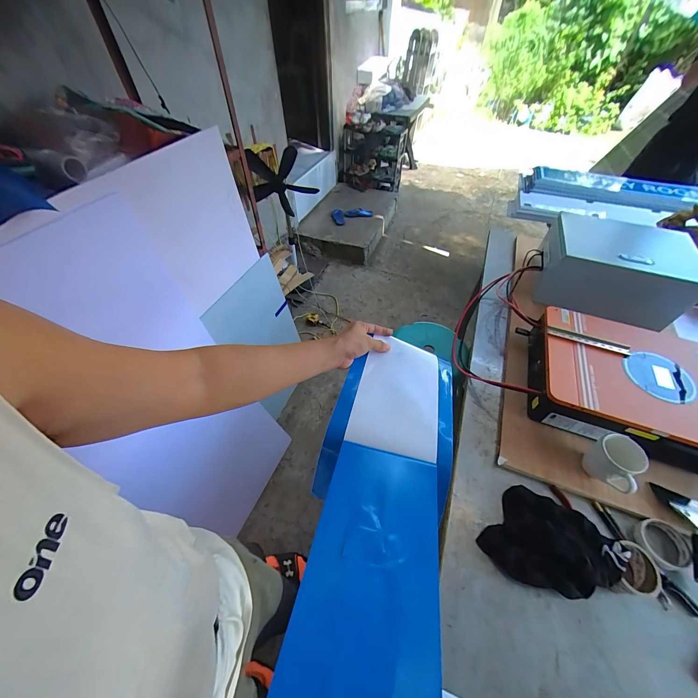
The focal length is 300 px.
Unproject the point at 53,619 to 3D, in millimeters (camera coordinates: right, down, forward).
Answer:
(-175, 161, 176)

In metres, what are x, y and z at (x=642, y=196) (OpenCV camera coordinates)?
(1.419, -0.737, 1.428)

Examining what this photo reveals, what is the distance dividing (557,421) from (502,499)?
0.248 m

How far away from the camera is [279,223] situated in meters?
2.111

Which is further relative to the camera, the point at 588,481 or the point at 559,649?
the point at 588,481

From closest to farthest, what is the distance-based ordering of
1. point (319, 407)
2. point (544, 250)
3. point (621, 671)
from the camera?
point (621, 671)
point (544, 250)
point (319, 407)

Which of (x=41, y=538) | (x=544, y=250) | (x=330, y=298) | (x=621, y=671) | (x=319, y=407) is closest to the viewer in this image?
(x=41, y=538)

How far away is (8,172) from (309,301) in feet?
5.020

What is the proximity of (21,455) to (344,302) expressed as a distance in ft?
6.831

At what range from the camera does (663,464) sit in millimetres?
716

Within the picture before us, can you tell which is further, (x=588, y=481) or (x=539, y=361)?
(x=539, y=361)

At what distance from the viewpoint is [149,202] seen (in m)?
0.743

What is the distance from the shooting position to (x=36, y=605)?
16.7 cm

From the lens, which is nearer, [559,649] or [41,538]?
[41,538]

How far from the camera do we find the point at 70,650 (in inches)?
7.21

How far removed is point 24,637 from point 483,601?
2.198 feet

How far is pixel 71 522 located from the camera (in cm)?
19.6

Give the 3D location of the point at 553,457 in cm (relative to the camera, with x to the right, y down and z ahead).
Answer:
(50.3, 26.6, 72.7)

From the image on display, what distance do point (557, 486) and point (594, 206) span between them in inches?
58.48

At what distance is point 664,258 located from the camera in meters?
1.049

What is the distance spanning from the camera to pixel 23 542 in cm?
16.4

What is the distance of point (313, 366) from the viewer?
1.662ft

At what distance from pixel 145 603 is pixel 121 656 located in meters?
0.032
